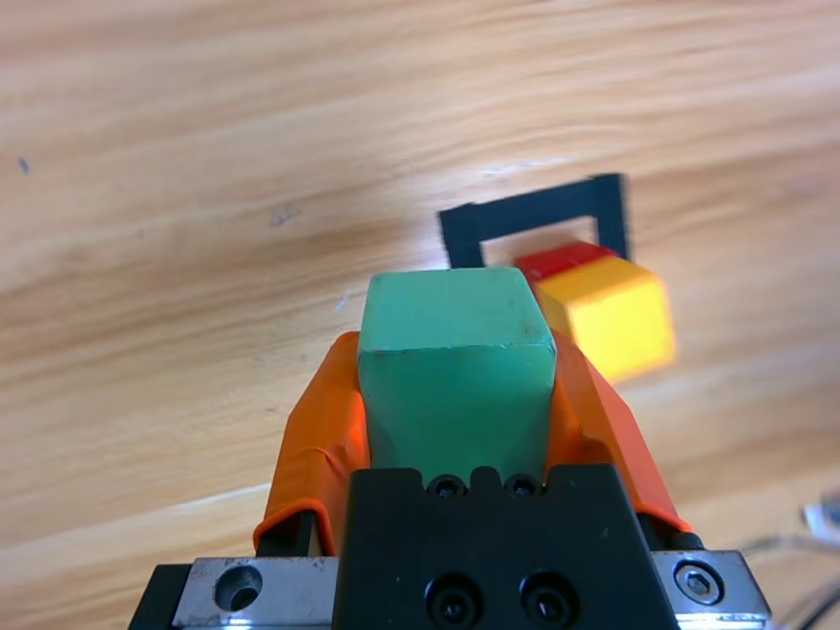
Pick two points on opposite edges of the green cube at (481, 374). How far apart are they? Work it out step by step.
Physical size ~ 4.1 cm
Opposite edges: (360, 378), (555, 373)
Size in pixels = sqrt((555 - 360)**2 + (378 - 373)**2) = 195 px
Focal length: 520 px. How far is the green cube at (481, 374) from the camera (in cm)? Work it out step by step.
Depth = focal length * physical size / size in pixels = 520 * 4.1 / 195 = 10.9 cm
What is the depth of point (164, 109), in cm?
24.3
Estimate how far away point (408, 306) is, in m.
0.121
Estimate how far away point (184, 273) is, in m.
0.263
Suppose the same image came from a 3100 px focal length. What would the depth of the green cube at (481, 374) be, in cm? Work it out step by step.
Depth = focal length * physical size / size in pixels = 3100 * 4.1 / 195 = 65.2 cm
